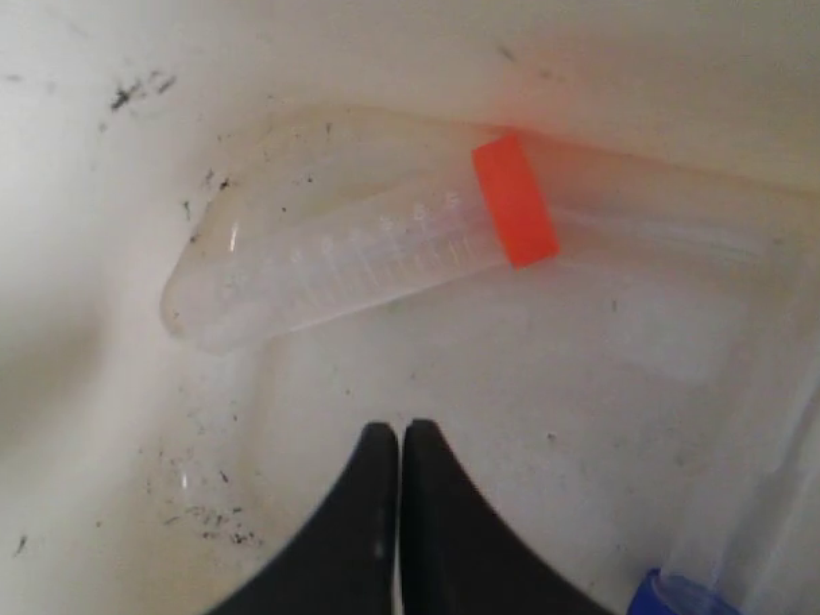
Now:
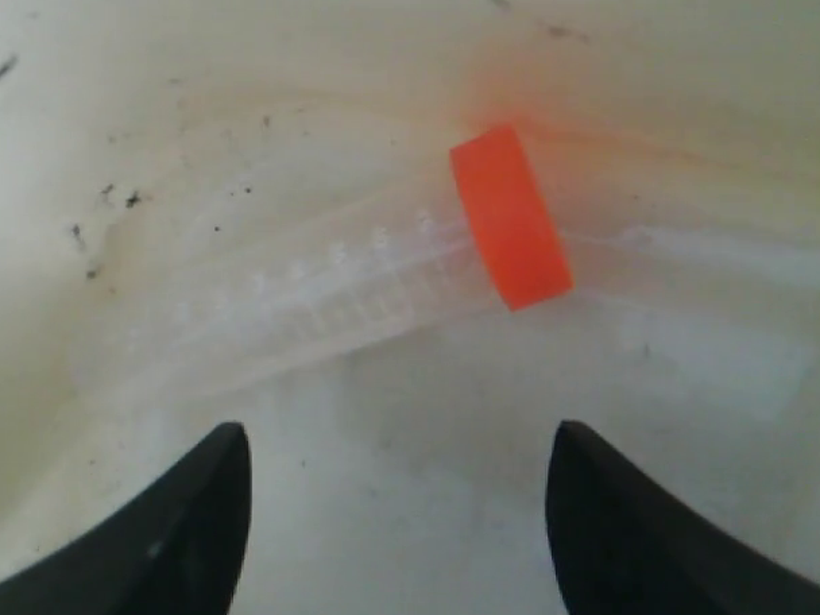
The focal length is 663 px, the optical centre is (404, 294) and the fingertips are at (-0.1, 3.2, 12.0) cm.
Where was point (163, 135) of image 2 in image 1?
[254, 136]
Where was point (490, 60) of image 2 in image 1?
[500, 88]
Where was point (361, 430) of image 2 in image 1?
[397, 363]
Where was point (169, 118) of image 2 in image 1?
[260, 123]
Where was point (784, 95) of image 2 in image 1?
[716, 119]
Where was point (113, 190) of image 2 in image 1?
[213, 176]
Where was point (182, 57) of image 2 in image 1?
[275, 79]
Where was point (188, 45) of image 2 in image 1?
[280, 70]
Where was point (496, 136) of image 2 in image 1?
[505, 142]
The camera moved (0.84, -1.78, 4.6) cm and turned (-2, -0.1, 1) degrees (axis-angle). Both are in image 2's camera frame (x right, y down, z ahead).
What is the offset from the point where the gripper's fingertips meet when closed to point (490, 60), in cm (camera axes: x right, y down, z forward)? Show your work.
In image 1: (500, 88)
Lens distortion: small
Without the rotation = (500, 88) rotated by (2, 0.1, -1) degrees = (498, 61)
Shift in x = 498 - 490 = 8 px, too small to triangulate
Estimated depth ≈ 13.5 cm
Right of the camera = (x - centre x) × depth / focal length = (490 - 404) × 13.5 / 663 = 1.8 cm
Down from the camera = (y - centre y) × depth / focal length = (60 - 294) × 13.5 / 663 = -4.8 cm
Offset = (right, down, depth) - fingertips = (1.8, -4.8, 13.5) - (-0.1, 3.2, 12.0) = (1.9, -8.0, 1.5) cm
Between the fingers? no
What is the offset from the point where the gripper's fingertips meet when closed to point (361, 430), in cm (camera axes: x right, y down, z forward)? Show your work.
In image 1: (397, 363)
Lens distortion: small
Without the rotation = (397, 363) rotated by (2, 0.1, -1) degrees = (399, 340)
Shift in y = 340 - 430 = -90 px
Pixels from centre = 340 - 294 = 46 px
Depth = (focal length × move down - pixels from centre × move ahead) / shift = (663 × (-1.78) - 46 × 4.6) / (-90) = (-1180.14 - 211.6) / (-90) = -1391.74 / (-90) = 15.5 cm
Right of the camera = (x - centre x) × depth / focal length = (361 - 404) × 15.5 / 663 = -1.0 cm
Down from the camera = (y - centre y) × depth / focal length = (430 - 294) × 15.5 / 663 = 3.2 cm
Offset = (right, down, depth) - fingertips = (-1.0, 3.2, 15.5) - (-0.1, 3.2, 12.0) = (-0.9, 0.0, 3.5) cm
Between the fingers? no
